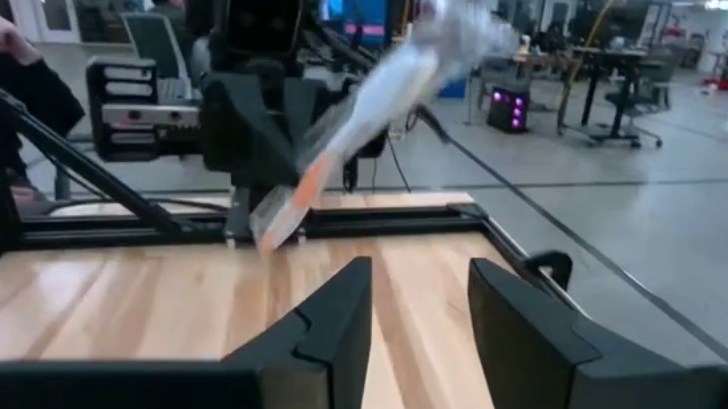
> Distance of the point at (105, 377) relative to the point at (615, 226)?
A) 2.2 metres B) 3.2 metres
B)
> How far away from the viewer does the point at (698, 299) sit?
A) 0.9 metres B) 9.6 metres C) 4.4 metres D) 2.0 metres
D)
> What's the camera's distance to the point at (381, 165)?
A) 3.7 metres B) 1.7 metres
A)
> How far is it from the point at (536, 203) over to the point at (381, 165)?
A) 1.3 metres B) 0.7 metres
A)
> Could you check if the point at (536, 203) is closer to the camera than 2 metres?
A) No B) Yes
A)
> What distance separates the point at (615, 226) from the camera?
A) 6.1 metres B) 2.8 metres C) 0.6 metres D) 1.3 metres
B)
> How far is the point at (698, 299) away from the point at (7, 136)?
A) 2.6 metres B) 5.6 metres
A)
